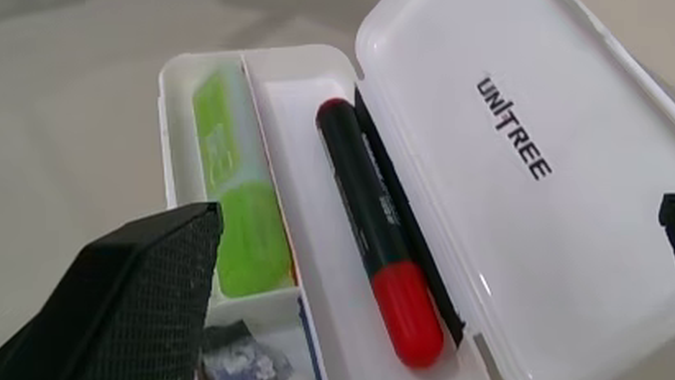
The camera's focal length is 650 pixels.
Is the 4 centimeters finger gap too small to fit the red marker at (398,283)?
no
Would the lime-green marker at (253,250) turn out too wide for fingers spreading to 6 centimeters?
no
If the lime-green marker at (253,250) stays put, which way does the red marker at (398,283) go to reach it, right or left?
left
